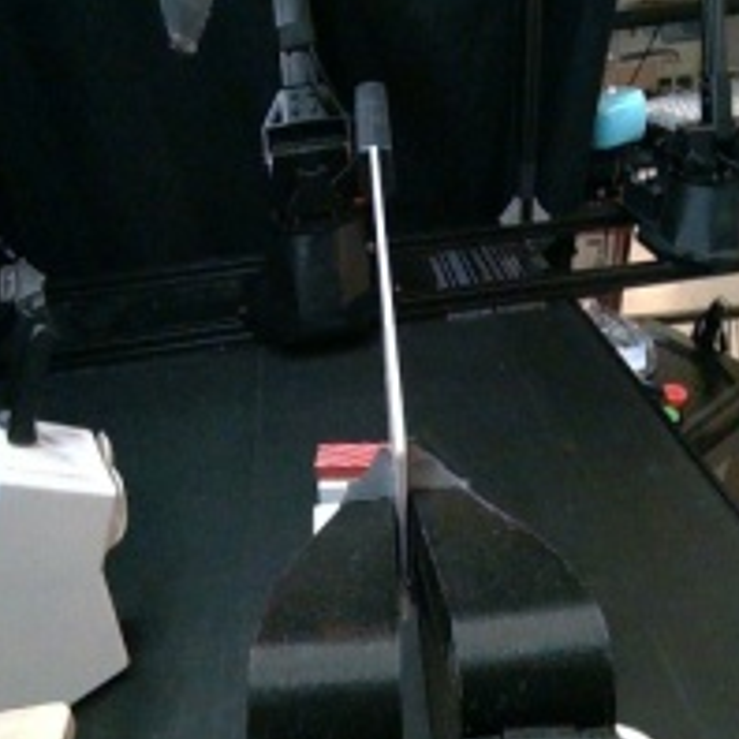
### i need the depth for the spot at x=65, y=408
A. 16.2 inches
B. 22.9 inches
B

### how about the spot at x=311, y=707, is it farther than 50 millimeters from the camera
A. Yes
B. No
A

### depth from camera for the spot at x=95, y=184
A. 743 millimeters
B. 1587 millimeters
A

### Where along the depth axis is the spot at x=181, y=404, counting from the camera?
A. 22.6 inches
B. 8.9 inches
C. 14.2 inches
A

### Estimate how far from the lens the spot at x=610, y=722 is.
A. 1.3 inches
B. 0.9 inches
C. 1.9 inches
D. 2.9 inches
D

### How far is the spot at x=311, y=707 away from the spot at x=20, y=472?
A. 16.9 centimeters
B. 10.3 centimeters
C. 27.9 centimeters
C

